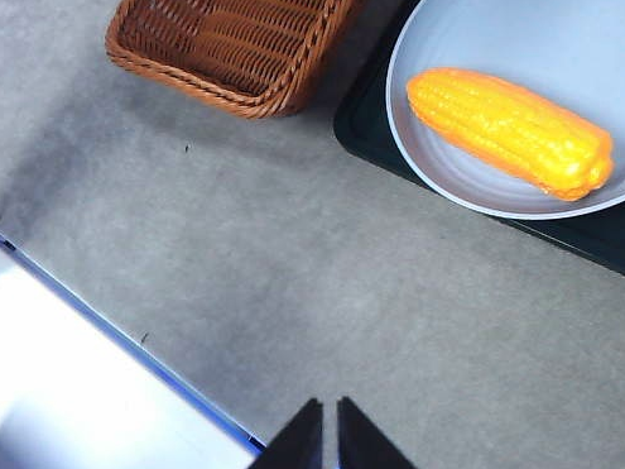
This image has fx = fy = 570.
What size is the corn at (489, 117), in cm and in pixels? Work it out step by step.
True size ≈ 13.4 cm
Endpoints: (411, 78), (608, 177)
Size in the image = √((608 − 411)² + (177 − 78)²) = 220 px
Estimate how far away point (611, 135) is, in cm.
33.1
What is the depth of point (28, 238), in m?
0.517
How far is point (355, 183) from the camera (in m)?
0.401
